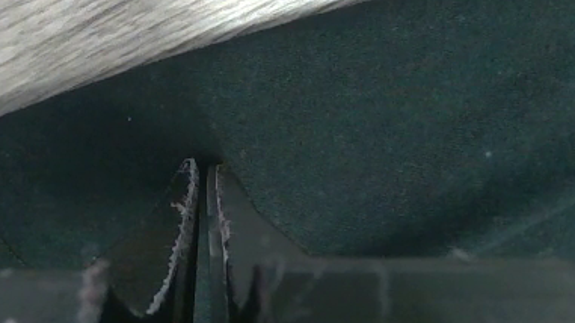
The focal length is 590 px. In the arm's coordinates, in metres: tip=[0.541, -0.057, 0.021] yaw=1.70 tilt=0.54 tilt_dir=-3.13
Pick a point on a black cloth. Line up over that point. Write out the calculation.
Black cloth: pixel (504, 109)
Spot straight below the gripper: (205, 170)
Gap right in the picture ~ 0.072 m
Gap up in the picture ~ 0.018 m
Picture right, in the arm's axes = (cos(yaw), sin(yaw)) = (cos(1.70), sin(1.70)) = (-0.129, 0.992)
Picture up, in the arm's axes = (-sin(yaw), cos(yaw)) = (-0.992, -0.129)
Move = gap right * picture right + gap up * picture up = 0.072 * (-0.129, 0.992) + 0.018 * (-0.992, -0.129) = (-0.027, 0.069) m
Goal = tip + move = (0.541, -0.057) + (-0.027, 0.069) = (0.514, 0.012) m
Length of the move = sqrt((-0.027)**2 + 0.069**2) = 0.074 m
Lined up already (within 0.02 m)? 0.074 >= 0.02, so no
